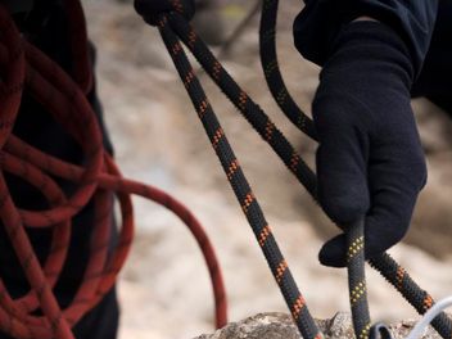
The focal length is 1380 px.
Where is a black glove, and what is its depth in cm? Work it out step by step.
Pixel: (367, 139)
Edges: (367, 21), (367, 257)
Apparent size = 257 − 21 = 236 px
True size ≈ 17.4 cm
Depth = focal length × true size / apparent size = 1380 × 17.4 / 236 = 101.7 cm
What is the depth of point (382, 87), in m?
1.03
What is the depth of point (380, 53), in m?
1.05
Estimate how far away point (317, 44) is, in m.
1.12
